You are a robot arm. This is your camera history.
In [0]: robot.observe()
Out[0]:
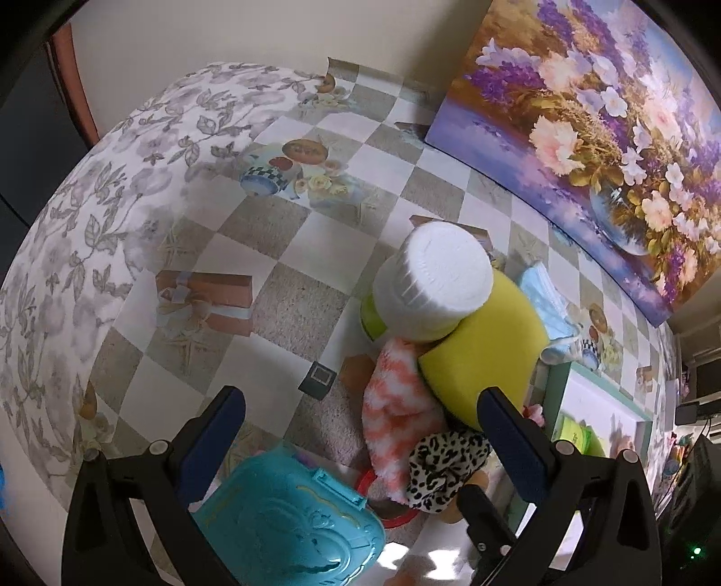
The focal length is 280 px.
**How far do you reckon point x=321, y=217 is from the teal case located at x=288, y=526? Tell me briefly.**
Around 231 millimetres.

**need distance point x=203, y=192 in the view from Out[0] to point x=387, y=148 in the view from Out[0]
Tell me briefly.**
Best guess: 212 millimetres.

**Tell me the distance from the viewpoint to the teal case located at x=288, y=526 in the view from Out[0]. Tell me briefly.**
Maybe 88 millimetres.

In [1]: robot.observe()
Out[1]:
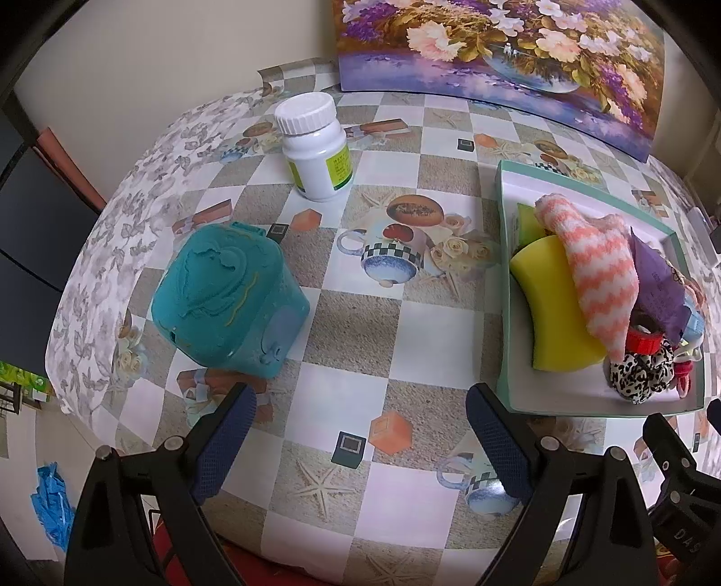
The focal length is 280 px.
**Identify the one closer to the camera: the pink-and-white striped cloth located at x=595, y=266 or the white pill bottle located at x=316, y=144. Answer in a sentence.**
The pink-and-white striped cloth is closest.

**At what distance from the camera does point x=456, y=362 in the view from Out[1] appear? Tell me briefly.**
Approximately 189 millimetres.

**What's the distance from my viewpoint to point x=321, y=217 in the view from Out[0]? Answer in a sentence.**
It's roughly 239 millimetres from the lens.

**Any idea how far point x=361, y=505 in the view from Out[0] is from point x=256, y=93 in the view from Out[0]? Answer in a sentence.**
My estimate is 478 millimetres.

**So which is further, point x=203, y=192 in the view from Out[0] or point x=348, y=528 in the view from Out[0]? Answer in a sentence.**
It's point x=203, y=192 in the view from Out[0].

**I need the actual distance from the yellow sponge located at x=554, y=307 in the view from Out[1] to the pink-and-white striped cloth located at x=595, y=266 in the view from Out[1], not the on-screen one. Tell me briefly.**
Close to 41 millimetres.

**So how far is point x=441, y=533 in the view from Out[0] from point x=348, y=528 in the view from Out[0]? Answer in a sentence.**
The distance is about 140 millimetres.

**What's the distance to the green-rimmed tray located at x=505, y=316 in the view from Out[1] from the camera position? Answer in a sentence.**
That's 177 millimetres.

